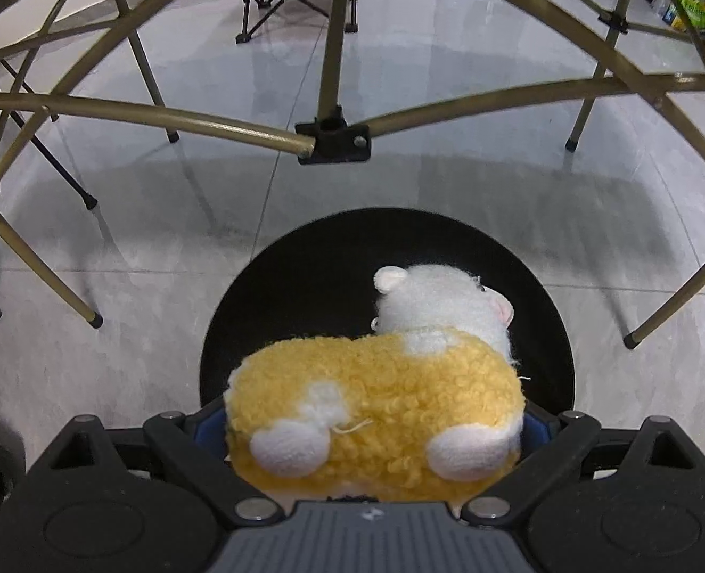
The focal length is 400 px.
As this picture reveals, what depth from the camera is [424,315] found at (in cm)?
14.0

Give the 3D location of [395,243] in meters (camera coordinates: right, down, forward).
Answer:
(0.030, -0.031, 0.281)

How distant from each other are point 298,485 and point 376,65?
93.9 centimetres

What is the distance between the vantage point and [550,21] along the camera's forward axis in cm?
14.3

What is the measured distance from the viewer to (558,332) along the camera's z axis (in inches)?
8.38

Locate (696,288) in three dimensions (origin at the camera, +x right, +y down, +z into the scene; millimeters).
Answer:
(392, 0, 328)

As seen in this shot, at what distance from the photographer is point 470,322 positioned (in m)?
0.136

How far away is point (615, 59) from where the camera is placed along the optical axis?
0.152 m

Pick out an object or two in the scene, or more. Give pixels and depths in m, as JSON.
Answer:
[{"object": "fuzzy yellow-and-white plush sheep", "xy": [376, 403], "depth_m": 0.100}, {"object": "black bin", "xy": [291, 281], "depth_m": 0.273}]

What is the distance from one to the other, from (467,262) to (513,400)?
177mm

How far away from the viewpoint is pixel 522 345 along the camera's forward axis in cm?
25.1

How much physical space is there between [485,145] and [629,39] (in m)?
1.154

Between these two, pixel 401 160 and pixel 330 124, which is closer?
pixel 330 124

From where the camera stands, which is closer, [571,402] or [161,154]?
[571,402]

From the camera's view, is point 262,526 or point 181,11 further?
point 181,11

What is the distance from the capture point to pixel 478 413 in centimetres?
9.5

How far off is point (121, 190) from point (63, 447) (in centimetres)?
75.4

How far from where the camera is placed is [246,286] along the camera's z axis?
246mm
